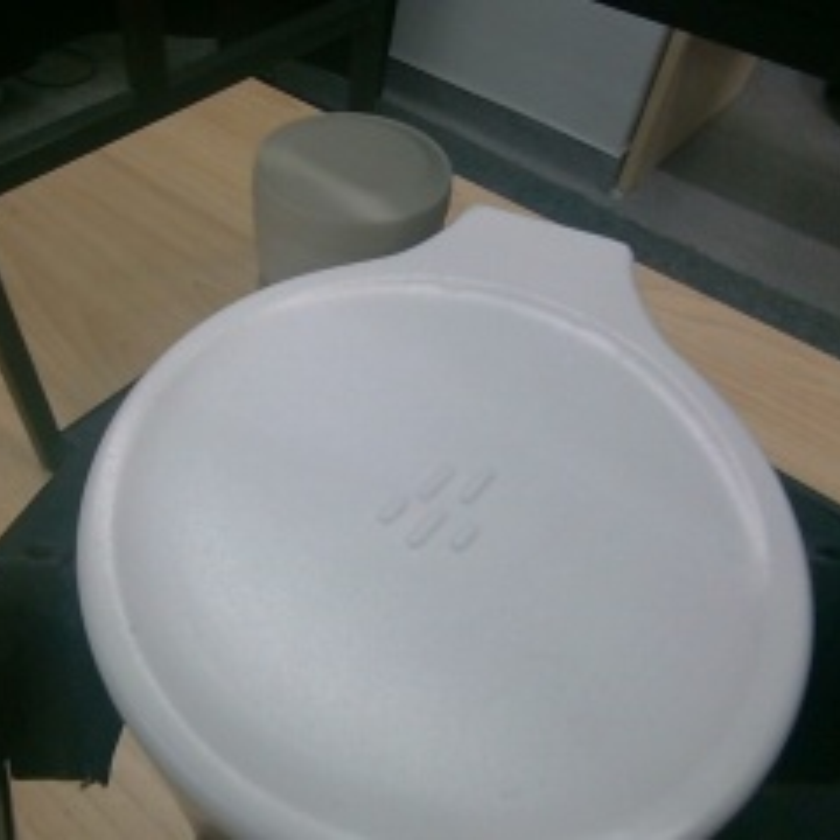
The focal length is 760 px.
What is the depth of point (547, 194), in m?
1.710
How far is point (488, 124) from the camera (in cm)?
183.5
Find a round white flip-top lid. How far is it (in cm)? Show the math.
Location: (446, 572)
Opposite edges: (82, 525), (792, 525)
Size in the image = 792 − 82 = 710 px
True size ≈ 6.8 cm
Depth = focal length × true size ÷ size in the image = 760 × 6.8 ÷ 710 = 7.3 cm
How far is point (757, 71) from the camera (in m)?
2.137
